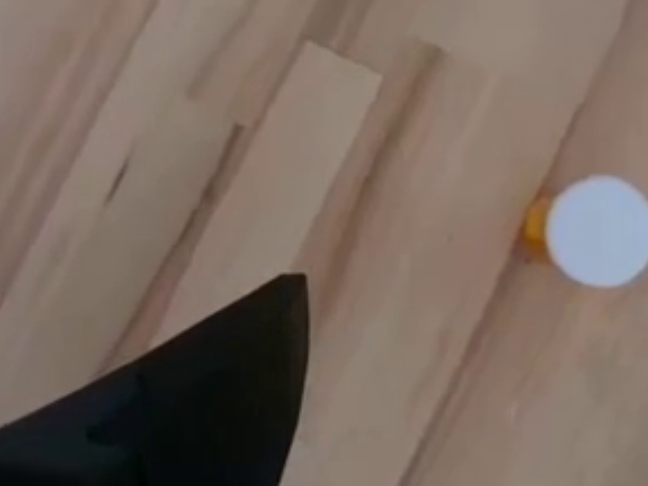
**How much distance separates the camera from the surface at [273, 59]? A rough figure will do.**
36 cm

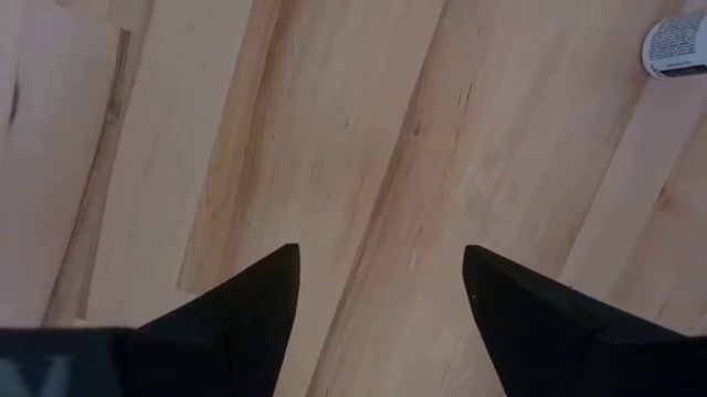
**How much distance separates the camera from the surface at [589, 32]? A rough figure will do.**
21 cm

